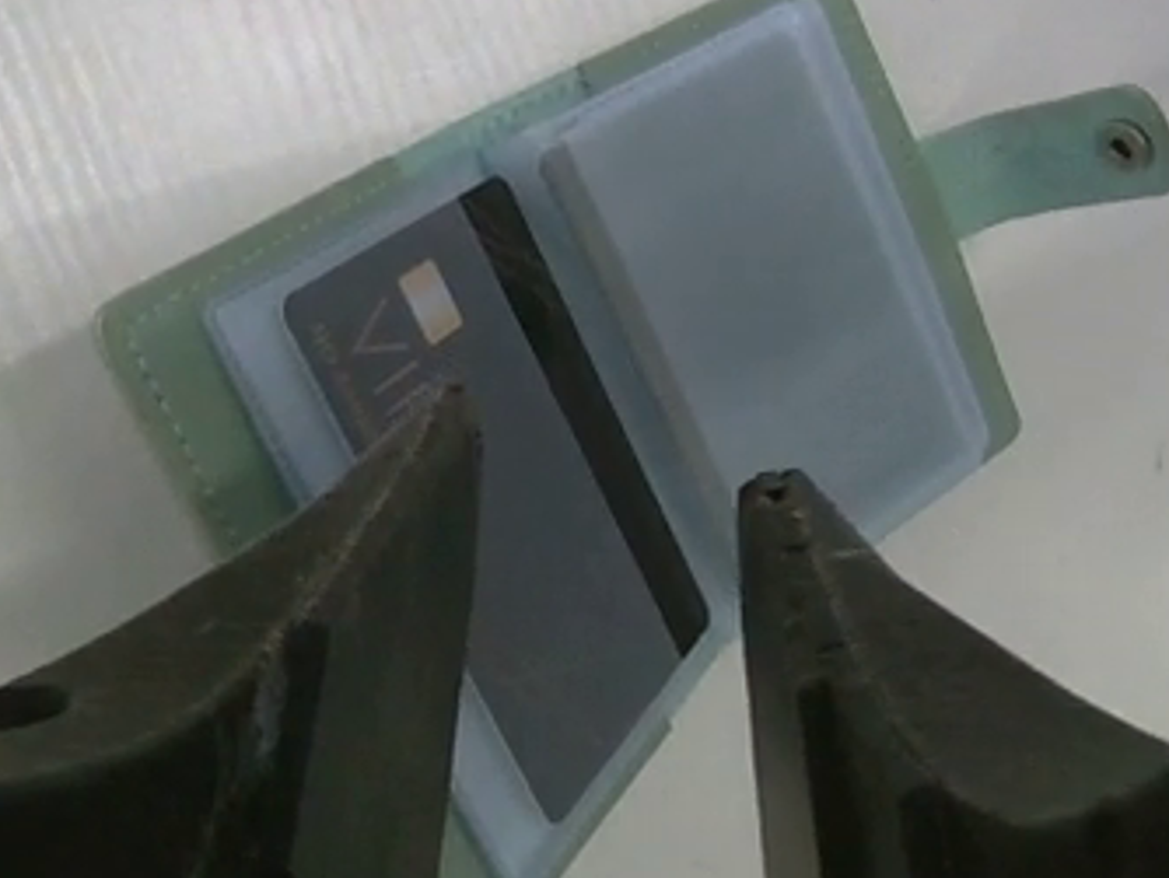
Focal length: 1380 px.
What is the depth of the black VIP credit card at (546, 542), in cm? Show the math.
True span ≈ 8.5 cm
Endpoints: (387, 238), (639, 718)
Apparent span = √((639 - 387)² + (718 - 238)²) = 542 px
Distance from the camera = focal length · true span / apparent span = 1380 · 8.5 / 542 = 21.6 cm
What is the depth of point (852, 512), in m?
0.25
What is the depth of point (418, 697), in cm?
11.5
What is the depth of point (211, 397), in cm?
19.5
